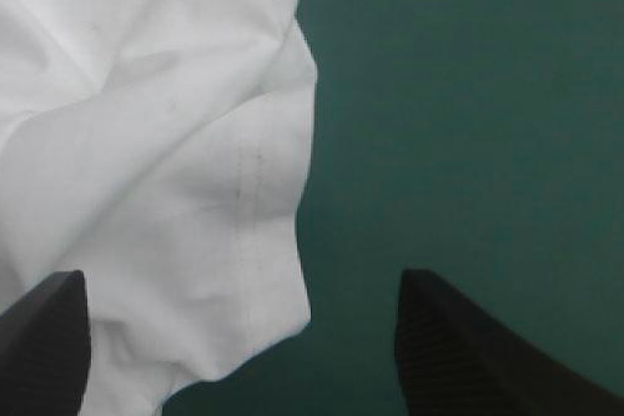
which direction should the robot hand go, and how much, to face the cloth seen at 76,71 straight on The move is 58 mm to the left and 21 mm up.
Along the gripper's forward direction, how far do the fingertips have left to the cloth seen at 76,71? 118 mm along the approach axis.
